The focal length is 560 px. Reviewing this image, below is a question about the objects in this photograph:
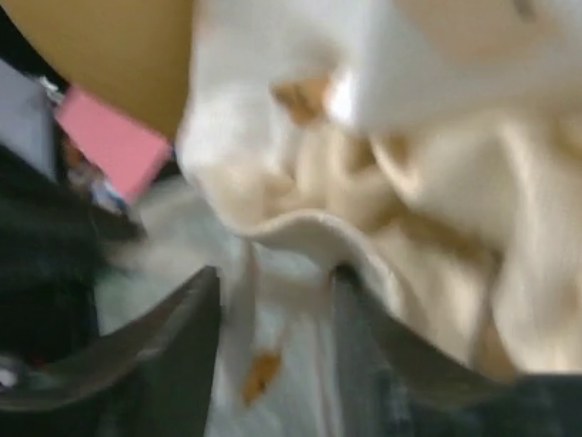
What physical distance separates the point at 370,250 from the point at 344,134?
27mm

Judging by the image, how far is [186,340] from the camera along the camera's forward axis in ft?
0.342

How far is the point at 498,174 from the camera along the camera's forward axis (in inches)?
3.85

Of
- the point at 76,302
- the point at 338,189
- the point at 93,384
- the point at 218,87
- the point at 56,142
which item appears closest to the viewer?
the point at 93,384

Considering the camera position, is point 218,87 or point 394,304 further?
point 218,87

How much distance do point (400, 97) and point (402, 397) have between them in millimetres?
59

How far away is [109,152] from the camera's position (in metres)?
0.413

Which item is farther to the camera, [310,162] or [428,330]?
[310,162]

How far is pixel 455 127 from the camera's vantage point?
4.02 inches

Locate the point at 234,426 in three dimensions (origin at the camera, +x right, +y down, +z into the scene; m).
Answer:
(-0.028, 0.103, 0.279)

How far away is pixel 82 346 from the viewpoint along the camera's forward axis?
384 millimetres

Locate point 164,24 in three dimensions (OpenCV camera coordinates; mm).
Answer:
(-40, -61, 177)

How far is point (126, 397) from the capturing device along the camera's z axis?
0.233ft

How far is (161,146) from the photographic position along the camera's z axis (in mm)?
371

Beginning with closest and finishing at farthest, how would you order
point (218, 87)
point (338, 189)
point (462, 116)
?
point (462, 116) < point (338, 189) < point (218, 87)

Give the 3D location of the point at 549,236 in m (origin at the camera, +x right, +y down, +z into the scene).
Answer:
(0.041, 0.003, 0.088)

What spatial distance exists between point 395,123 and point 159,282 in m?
0.280

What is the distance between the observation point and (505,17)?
0.081m

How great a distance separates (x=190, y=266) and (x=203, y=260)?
0.037 feet

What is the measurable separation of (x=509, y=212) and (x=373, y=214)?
35mm

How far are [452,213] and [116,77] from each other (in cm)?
12.7

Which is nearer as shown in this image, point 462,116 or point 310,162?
point 462,116

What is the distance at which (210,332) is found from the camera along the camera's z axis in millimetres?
129
